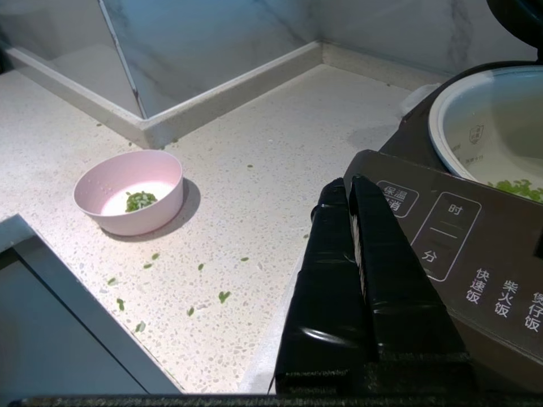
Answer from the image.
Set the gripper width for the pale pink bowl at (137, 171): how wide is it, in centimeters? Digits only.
11.8

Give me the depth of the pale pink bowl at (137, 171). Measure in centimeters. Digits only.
46.7

